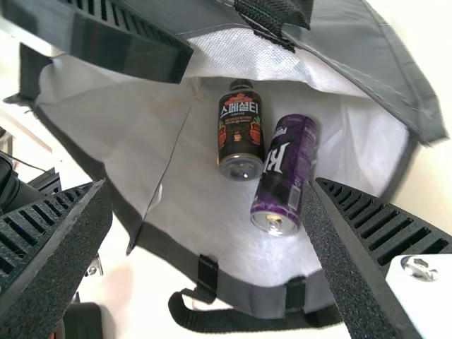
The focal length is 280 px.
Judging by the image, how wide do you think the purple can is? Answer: 5.1 centimetres
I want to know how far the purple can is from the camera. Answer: 29.2 centimetres
